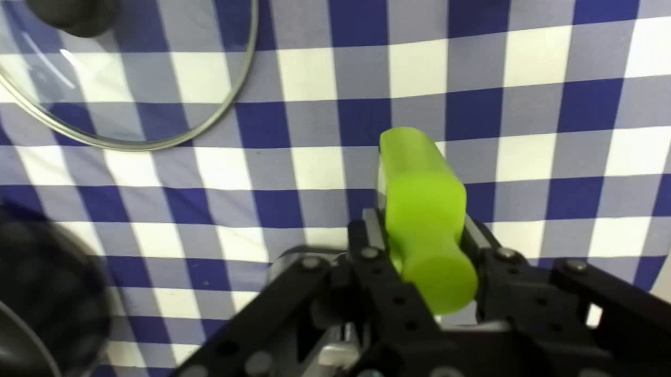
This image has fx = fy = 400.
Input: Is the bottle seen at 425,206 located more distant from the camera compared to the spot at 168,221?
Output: no
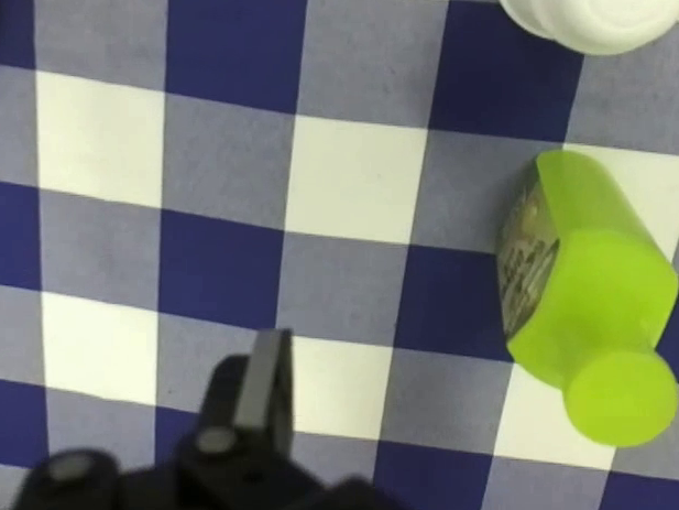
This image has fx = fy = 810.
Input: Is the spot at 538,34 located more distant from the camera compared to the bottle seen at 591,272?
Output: yes
